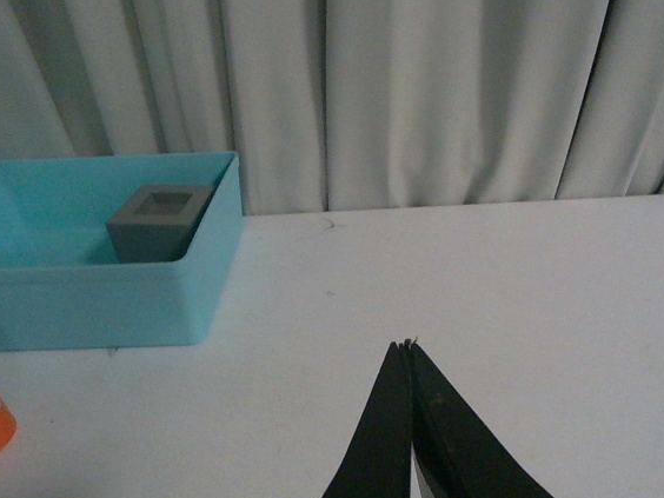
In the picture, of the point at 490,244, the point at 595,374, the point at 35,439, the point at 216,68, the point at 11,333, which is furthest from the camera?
the point at 490,244

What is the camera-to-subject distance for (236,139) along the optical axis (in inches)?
22.67

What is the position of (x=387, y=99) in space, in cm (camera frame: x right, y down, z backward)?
(6.5, -17.3, -53.8)

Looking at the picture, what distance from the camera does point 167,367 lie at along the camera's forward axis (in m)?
0.431

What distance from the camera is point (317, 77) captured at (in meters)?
0.538

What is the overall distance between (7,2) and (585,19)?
611 mm

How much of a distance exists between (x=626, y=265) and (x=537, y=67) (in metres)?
0.249

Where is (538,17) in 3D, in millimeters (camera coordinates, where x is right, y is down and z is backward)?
(222, -249, -491)

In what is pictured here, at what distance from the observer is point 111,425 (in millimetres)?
383

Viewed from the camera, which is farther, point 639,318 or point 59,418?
point 639,318

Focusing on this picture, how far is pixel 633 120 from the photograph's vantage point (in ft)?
1.853

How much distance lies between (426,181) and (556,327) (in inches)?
10.43

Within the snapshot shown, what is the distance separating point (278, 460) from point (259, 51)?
405 mm

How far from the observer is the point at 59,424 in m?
0.386

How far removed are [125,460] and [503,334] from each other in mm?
342

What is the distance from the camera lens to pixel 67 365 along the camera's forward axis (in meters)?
0.438

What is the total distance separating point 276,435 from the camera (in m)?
0.369

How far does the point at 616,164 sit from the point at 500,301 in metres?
0.290

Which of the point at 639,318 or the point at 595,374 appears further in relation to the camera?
the point at 639,318

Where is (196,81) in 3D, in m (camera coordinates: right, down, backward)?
(-0.152, -0.187, -0.527)

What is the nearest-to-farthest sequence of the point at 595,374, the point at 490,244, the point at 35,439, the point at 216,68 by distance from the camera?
the point at 35,439
the point at 595,374
the point at 216,68
the point at 490,244

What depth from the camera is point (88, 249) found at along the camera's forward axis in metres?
0.596
